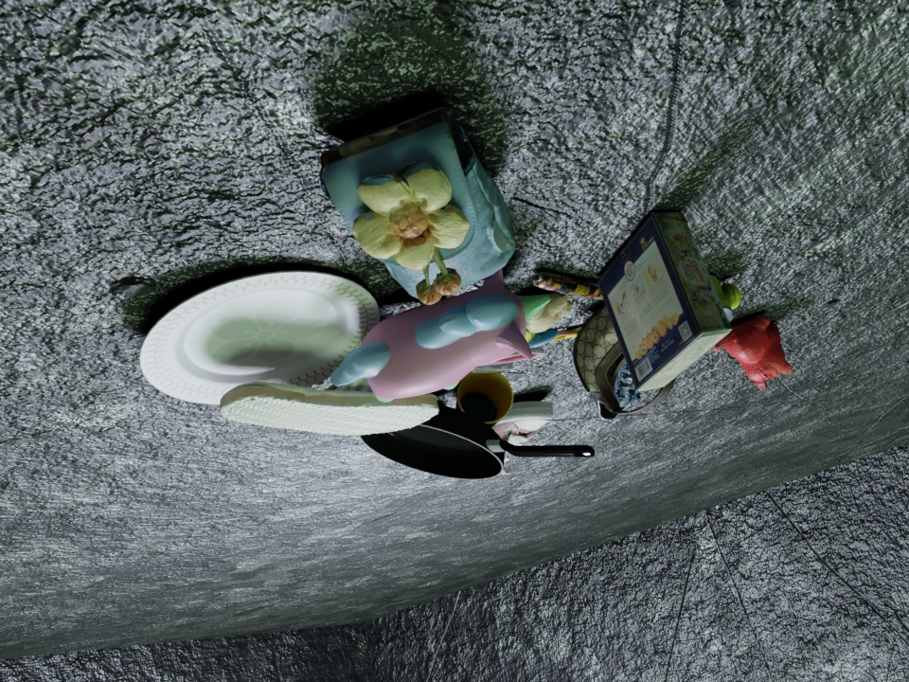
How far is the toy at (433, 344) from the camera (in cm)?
91.3
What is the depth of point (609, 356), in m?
1.030
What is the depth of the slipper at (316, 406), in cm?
99.8
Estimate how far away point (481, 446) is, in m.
1.133
